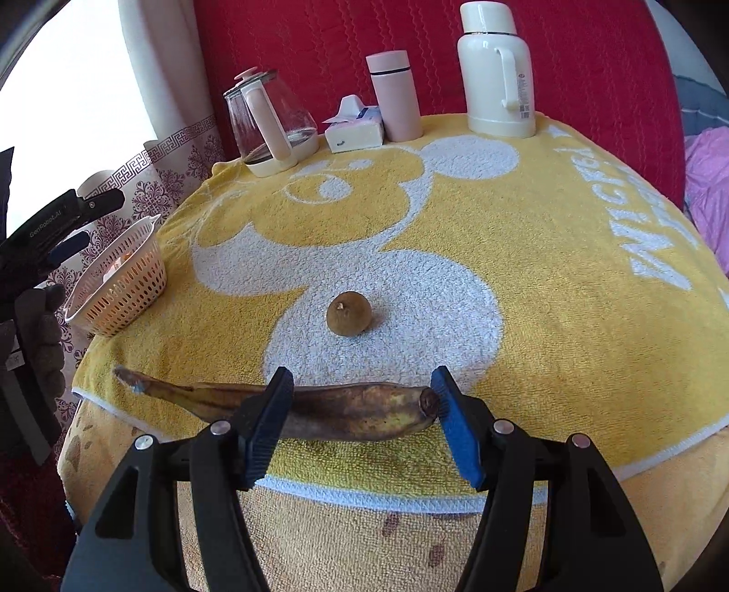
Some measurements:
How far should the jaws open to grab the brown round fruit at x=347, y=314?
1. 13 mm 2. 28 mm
2. 28 mm
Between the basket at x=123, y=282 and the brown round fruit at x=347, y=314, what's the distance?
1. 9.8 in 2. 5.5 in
1. 9.8 in
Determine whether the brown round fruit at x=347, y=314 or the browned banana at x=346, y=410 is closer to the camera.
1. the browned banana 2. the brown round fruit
1. the browned banana
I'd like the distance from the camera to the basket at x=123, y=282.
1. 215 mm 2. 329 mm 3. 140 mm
1. 215 mm
